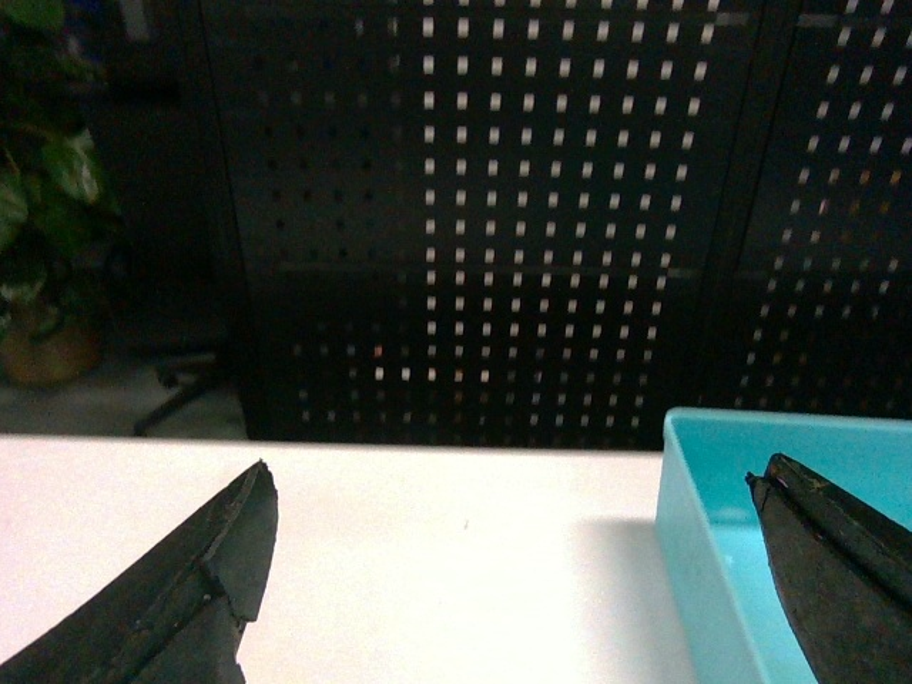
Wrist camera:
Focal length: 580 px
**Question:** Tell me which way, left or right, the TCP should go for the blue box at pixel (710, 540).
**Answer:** Right.

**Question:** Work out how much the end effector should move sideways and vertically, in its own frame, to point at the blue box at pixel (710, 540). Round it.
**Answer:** 12 cm right and 17 cm down.

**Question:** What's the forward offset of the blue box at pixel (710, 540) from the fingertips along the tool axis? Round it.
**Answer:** Approximately 14 cm.

